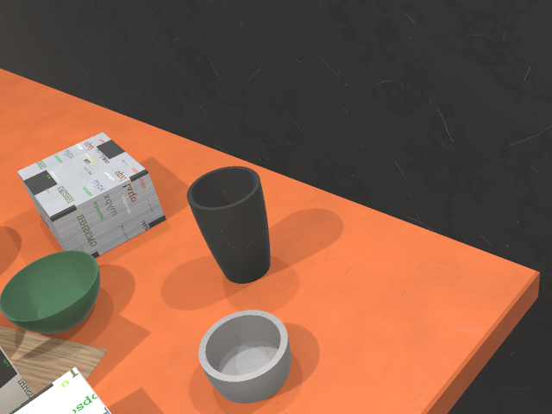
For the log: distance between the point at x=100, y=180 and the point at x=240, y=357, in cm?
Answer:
22.5
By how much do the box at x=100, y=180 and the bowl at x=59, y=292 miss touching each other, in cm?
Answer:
1.5
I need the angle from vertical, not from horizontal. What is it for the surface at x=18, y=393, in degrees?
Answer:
0
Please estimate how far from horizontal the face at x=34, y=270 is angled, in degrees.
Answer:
77
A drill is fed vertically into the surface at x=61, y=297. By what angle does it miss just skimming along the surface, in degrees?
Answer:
89
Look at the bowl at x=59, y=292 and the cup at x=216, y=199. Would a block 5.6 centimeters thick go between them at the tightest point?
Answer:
Yes
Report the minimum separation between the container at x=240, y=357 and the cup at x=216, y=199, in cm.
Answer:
5.2
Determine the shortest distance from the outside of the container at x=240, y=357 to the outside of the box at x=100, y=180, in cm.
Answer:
18.0
